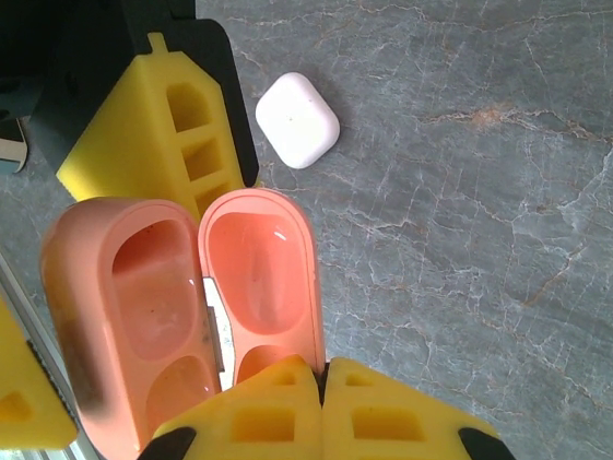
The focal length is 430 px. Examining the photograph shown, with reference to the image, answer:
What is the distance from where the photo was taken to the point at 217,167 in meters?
0.100

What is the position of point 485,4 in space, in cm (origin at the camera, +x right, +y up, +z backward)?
(10.1, 12.7, -23.2)

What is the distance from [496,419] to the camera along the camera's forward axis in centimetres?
21.6

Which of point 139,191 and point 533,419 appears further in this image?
point 533,419

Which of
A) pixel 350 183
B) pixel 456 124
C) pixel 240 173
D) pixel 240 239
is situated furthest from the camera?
pixel 350 183

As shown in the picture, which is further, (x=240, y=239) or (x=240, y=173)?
(x=240, y=173)

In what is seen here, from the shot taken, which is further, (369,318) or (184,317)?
(369,318)

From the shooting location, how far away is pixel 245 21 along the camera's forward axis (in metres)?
0.317

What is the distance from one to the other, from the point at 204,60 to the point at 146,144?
25 millimetres

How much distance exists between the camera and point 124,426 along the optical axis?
79 millimetres

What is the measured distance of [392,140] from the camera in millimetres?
254

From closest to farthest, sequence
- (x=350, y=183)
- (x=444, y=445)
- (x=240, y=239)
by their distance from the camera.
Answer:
(x=444, y=445)
(x=240, y=239)
(x=350, y=183)

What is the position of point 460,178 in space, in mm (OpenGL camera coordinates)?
(86, 29, -233)

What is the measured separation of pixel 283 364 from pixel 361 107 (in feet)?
0.694

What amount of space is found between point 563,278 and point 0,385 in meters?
0.222

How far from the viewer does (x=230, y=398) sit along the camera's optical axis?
2.87 inches

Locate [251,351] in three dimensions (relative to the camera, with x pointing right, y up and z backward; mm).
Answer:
(-11, -24, -86)

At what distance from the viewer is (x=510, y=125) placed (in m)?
0.222

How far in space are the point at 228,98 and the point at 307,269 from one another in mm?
50

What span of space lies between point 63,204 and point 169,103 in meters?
0.373

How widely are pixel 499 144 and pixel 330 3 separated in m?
0.150

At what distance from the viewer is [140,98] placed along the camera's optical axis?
0.089 metres

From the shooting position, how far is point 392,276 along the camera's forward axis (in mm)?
248
